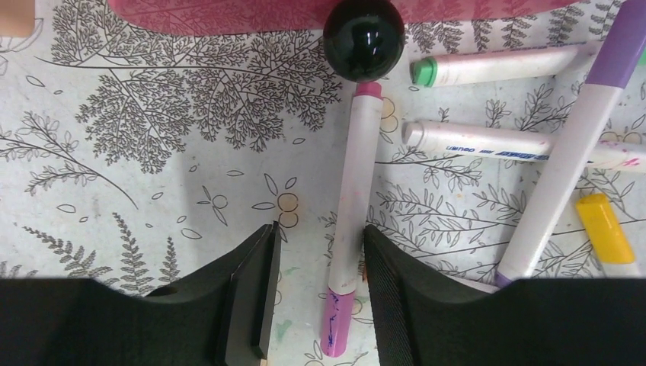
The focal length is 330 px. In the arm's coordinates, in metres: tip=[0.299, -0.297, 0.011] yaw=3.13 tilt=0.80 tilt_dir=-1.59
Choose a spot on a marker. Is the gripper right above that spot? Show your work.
Marker: at (620, 53)
Spot straight below the gripper: (319, 226)
Gap right in the image ≈ 0.110 m
Gap up in the image ≈ 0.069 m
Image right, in the arm's axes = (cos(yaw), sin(yaw)) = (cos(3.13), sin(3.13)) = (-1.000, 0.012)
Image up, in the arm's axes = (-sin(yaw), cos(yaw)) = (-0.012, -1.000)
Move = gap right * image right + gap up * image up = 0.110 * (-1.000, 0.012) + 0.069 * (-0.012, -1.000) = (-0.111, -0.068) m
Goal = tip + move = (0.299, -0.297) + (-0.111, -0.068) = (0.188, -0.365) m
Distance to move = sqrt((-0.111)^2 + (-0.068)^2) = 0.130 m
Lined up (within 0.02 m)? 0.130 >= 0.02, so no
